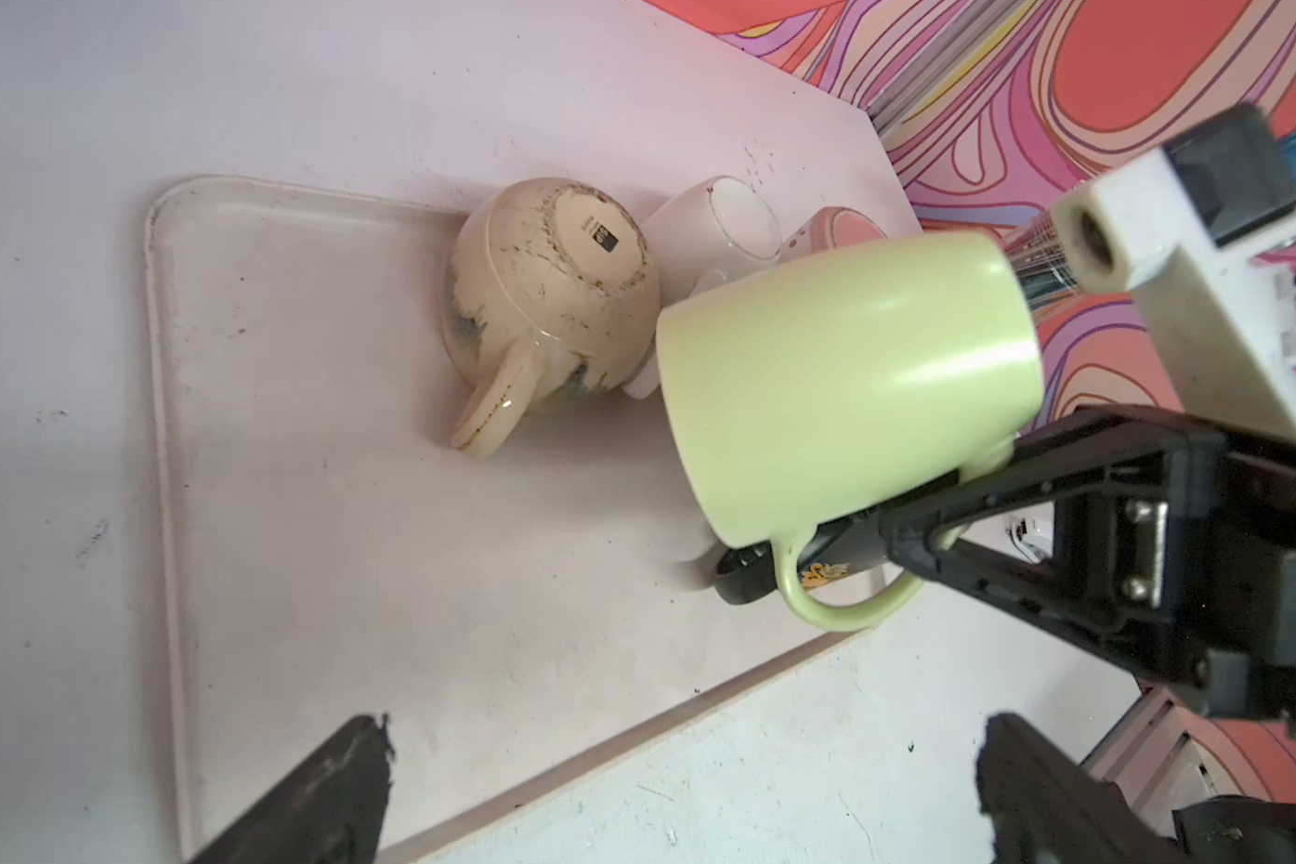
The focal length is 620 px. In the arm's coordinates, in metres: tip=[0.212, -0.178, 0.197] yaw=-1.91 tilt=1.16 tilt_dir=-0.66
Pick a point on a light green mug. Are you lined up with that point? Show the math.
Light green mug: at (839, 373)
Going straight down, the gripper lands at: (359, 811)
Offset right in the image ≈ 0.059 m
Offset up in the image ≈ 0.094 m
Image right, in the arm's axes = (cos(yaw), sin(yaw)) = (cos(-1.91), sin(-1.91)) = (-0.333, -0.943)
Image up, in the arm's axes = (-sin(yaw), cos(yaw)) = (0.943, -0.333)
Move = offset right × image right + offset up × image up = 0.059 × (-0.333, -0.943) + 0.094 × (0.943, -0.333) = (0.069, -0.087) m
Target = tip + move = (0.212, -0.178) + (0.069, -0.087) = (0.281, -0.265) m
Length of the move = √(0.069² + (-0.087)²) = 0.111 m
Lined up (within 0.02 m)? 0.111 ≥ 0.02, so no
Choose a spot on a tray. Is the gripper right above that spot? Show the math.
Tray: at (270, 431)
Going straight down, the gripper lands at: (359, 811)
Offset right in the image ≈ -0.067 m
Offset up in the image ≈ 0.121 m
Image right, in the arm's axes = (cos(yaw), sin(yaw)) = (cos(-1.91), sin(-1.91)) = (-0.333, -0.943)
Image up, in the arm's axes = (-sin(yaw), cos(yaw)) = (0.943, -0.333)
Move = offset right × image right + offset up × image up = -0.067 × (-0.333, -0.943) + 0.121 × (0.943, -0.333) = (0.136, 0.023) m
Target = tip + move = (0.212, -0.178) + (0.136, 0.023) = (0.348, -0.155) m
Length of the move = √(0.136² + 0.023²) = 0.138 m
Lined up (within 0.02 m)? 0.138 ≥ 0.02, so no
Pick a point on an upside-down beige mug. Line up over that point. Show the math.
Upside-down beige mug: at (549, 287)
Going straight down, the gripper lands at: (359, 811)
Offset right in the image ≈ 0.008 m
Offset up in the image ≈ 0.172 m
Image right, in the arm's axes = (cos(yaw), sin(yaw)) = (cos(-1.91), sin(-1.91)) = (-0.333, -0.943)
Image up, in the arm's axes = (-sin(yaw), cos(yaw)) = (0.943, -0.333)
Move = offset right × image right + offset up × image up = 0.008 × (-0.333, -0.943) + 0.172 × (0.943, -0.333) = (0.160, -0.065) m
Target = tip + move = (0.212, -0.178) + (0.160, -0.065) = (0.372, -0.243) m
Length of the move = √(0.160² + (-0.065)²) = 0.173 m
Already lined up (within 0.02 m)? 0.173 ≥ 0.02, so no
